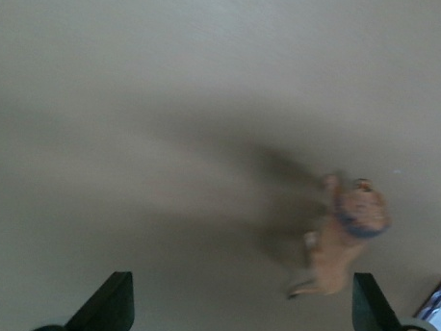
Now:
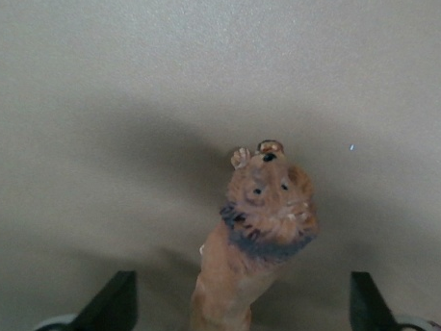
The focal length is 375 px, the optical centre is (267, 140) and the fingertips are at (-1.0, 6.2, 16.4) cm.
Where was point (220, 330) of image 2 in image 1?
[333, 277]
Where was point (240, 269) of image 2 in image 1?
[349, 244]
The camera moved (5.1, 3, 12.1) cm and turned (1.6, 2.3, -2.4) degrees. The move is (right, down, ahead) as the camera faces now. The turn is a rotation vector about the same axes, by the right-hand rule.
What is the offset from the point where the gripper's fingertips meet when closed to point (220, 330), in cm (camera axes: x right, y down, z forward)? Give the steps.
In image 1: (333, 277)
Lens distortion: small
Without the rotation = (333, 277) rotated by (-1.6, -2.3, 2.4) degrees = (312, 290)
Shift in x = 312 - 220 = 92 px
Pixels from centre = 312 - 267 = 45 px
Depth = (focal length * move right - pixels from centre * move ahead) / shift = (375 * 5.1 - 45 * 12.1) / 92 = (1912.5 - 544.5) / 92 = 1368 / 92 = 14.9 cm
Right of the camera = (x - centre x) * depth / focal length = (220 - 267) * 14.9 / 375 = -1.9 cm
Down from the camera = (y - centre y) * depth / focal length = (330 - 140) * 14.9 / 375 = 7.5 cm
From the fingertips = (right, down, depth) - fingertips = (-1.9, 7.5, 14.9) - (-1.0, 6.2, 16.4) = (-0.9, 1.3, -1.5) cm
Would the fingertips close on that exact spot? maybe
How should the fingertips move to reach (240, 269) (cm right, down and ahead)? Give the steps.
In image 1: (349, 244)
Lens distortion: small
Without the rotation = (349, 244) rotated by (-1.6, -2.3, 2.4) degrees = (329, 258)
Shift in x = 329 - 240 = 89 px
Pixels from centre = 329 - 267 = 62 px
Depth = (focal length * move right - pixels from centre * move ahead) / shift = (375 * 5.1 - 62 * 12.1) / 89 = (1912.5 - 750.2) / 89 = 1162.3 / 89 = 13.1 cm
Right of the camera = (x - centre x) * depth / focal length = (240 - 267) * 13.1 / 375 = -0.9 cm
Down from the camera = (y - centre y) * depth / focal length = (269 - 140) * 13.1 / 375 = 4.5 cm
From the fingertips = (right, down, depth) - fingertips = (-0.9, 4.5, 13.1) - (-1.0, 6.2, 16.4) = (0.1, -1.7, -3.3) cm
Would the fingertips close on that exact spot? no
